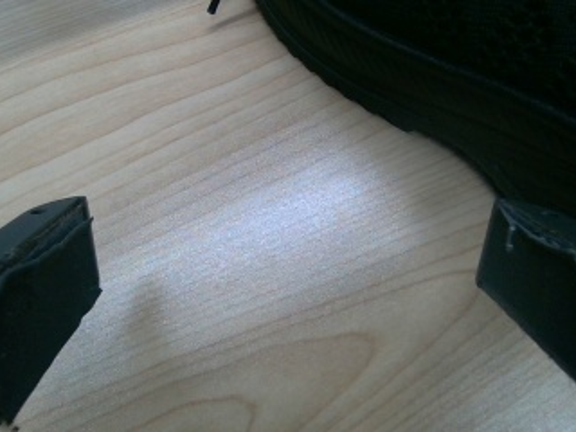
Input: Compute the depth of point 517,134 in camera coordinates.
[A] 4.7 cm
[B] 1.1 cm
[C] 9.6 cm
[D] 2.3 cm
Output: C
Input: Which is the more distant of point 501,281 and point 20,134?
[A] point 501,281
[B] point 20,134
Output: B
Input: Find the distance between point 387,224 and the camera.
[A] 6.8 cm
[B] 3.7 cm
[C] 12.6 cm
[D] 2.0 cm
Output: C
Input: Less than 3 cm from the camera: is that where point 564,359 is?
[A] Yes
[B] No
Output: B
Input: Tell me the distance between the camera and point 465,105.
[A] 109.8 cm
[B] 23.7 cm
[C] 11.0 cm
[D] 51.0 cm
Output: C
Input: what is distance of point 449,207 to the camera
[A] 8.5 cm
[B] 12.9 cm
Output: B
